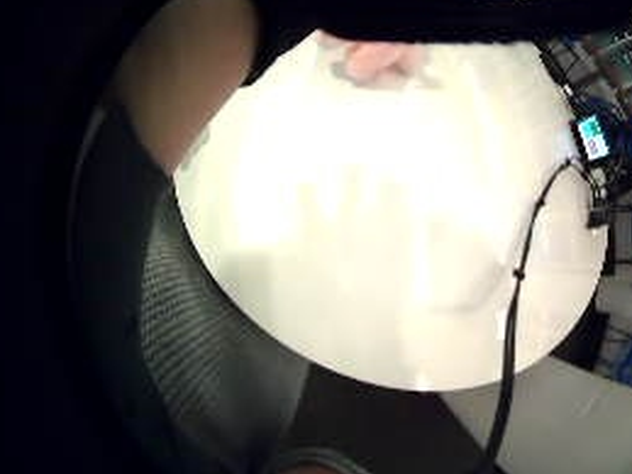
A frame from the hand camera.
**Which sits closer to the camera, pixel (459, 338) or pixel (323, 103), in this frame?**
pixel (459, 338)

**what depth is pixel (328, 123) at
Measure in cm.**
19.3

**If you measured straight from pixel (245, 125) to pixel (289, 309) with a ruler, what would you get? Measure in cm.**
20.1

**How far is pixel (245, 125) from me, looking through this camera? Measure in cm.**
20.7

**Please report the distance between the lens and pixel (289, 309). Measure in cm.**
17.9

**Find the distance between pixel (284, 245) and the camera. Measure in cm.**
18.7

